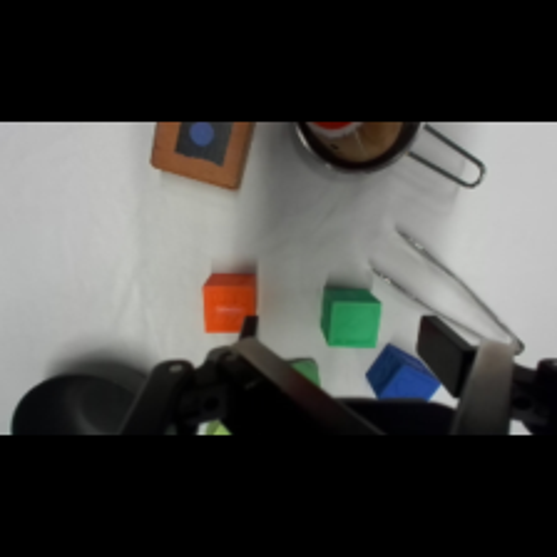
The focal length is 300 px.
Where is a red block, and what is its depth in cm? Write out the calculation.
Pixel: (230, 302)
Edge pixels: (205, 302), (254, 302)
Apparent size = 254 - 205 = 49 px
Physical size ≈ 5.4 cm
Depth = focal length · physical size / apparent size = 300 · 5.4 / 49 = 33.1 cm
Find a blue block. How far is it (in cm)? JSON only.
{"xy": [401, 374], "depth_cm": 36.0}
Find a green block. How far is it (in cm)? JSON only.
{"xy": [349, 314], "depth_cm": 33.7}
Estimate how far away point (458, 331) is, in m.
0.405
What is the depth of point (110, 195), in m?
0.348
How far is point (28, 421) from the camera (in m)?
0.377
